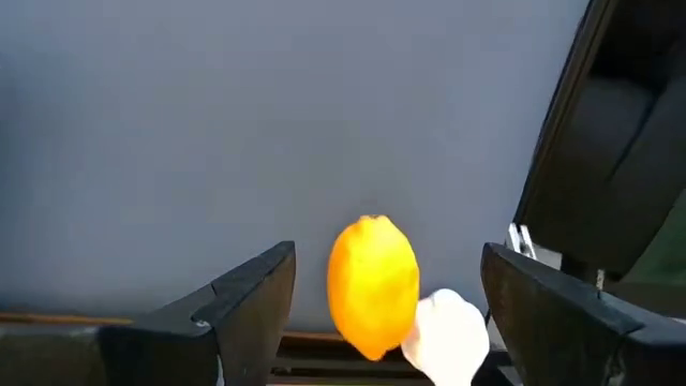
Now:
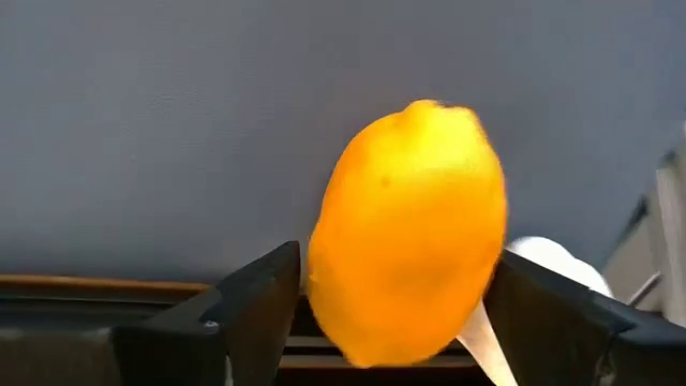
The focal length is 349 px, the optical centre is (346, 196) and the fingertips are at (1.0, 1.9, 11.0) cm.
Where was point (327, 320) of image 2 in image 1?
[350, 330]
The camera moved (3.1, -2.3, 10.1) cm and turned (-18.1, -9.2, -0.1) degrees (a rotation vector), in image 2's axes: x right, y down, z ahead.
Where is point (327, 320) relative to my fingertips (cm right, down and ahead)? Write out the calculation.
Match in image 1: (350, 330)
Lens distortion: small
Corrected for the turn = (350, 330) rotated by (18.1, 9.2, 0.1) degrees = (405, 215)
Disparity in y = 215 - 320 = -105 px
Pixels from centre = 215 - 196 = 19 px
Depth = (focal length · move down - pixels from centre · move ahead) / disparity = (349 · (-2.3) - 19 · 10.1) / (-105) = (-802.7 - 191.9) / (-105) = -994.6 / (-105) = 9.5 cm
Right of the camera = (x - centre x) · depth / focal length = (327 - 346) · 9.5 / 349 = -0.5 cm
Down from the camera = (y - centre y) · depth / focal length = (320 - 196) · 9.5 / 349 = 3.4 cm
Offset = (right, down, depth) - fingertips = (-0.5, 3.4, 9.5) - (1.0, 1.9, 11.0) = (-1.5, 1.5, -1.5) cm
If I closed now, would that point be between the fingertips? yes
